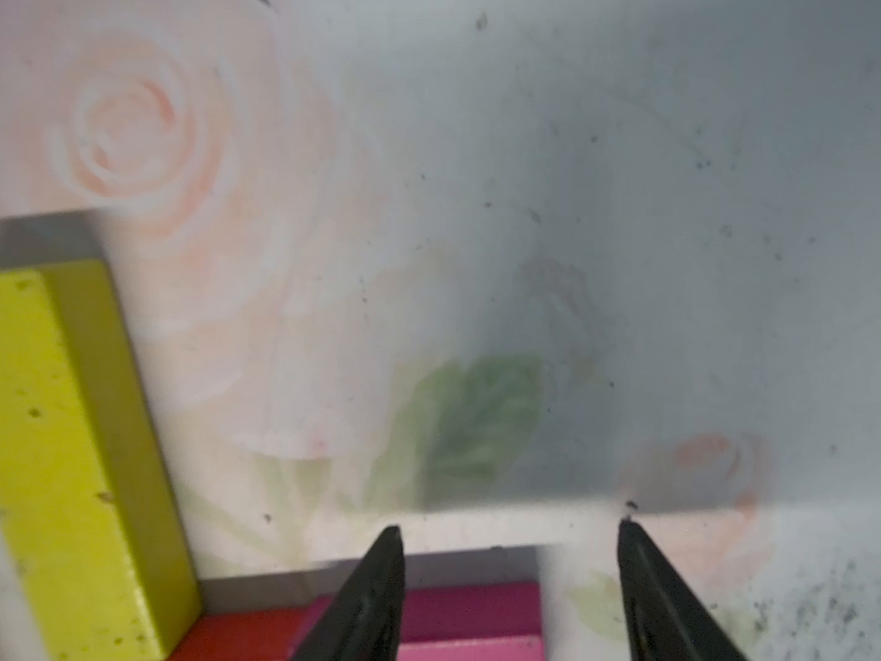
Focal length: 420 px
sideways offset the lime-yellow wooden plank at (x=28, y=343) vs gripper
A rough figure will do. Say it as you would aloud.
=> Left ten centimetres
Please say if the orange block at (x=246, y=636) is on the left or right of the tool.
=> Left
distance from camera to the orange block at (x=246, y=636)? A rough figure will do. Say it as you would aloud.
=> Eleven centimetres
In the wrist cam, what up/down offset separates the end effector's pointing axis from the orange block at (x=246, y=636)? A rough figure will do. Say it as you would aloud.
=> Down three centimetres
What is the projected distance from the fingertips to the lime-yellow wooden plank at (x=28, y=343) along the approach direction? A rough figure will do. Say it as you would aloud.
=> One centimetre
